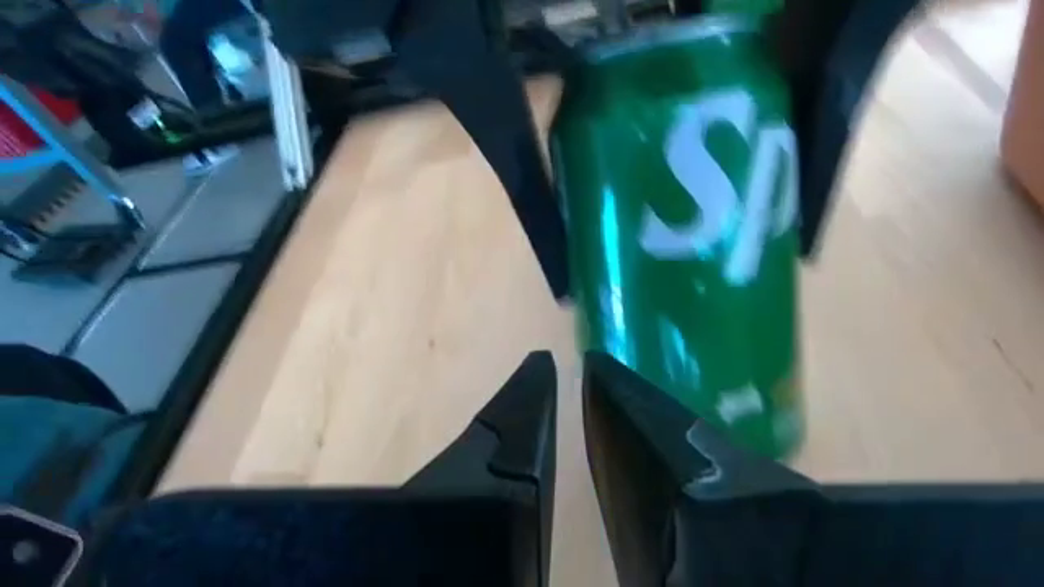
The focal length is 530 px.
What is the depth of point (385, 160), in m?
0.462
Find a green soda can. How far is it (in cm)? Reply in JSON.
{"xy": [672, 136], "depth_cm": 11.9}
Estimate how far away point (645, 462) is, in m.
0.072
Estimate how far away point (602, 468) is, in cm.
9.5
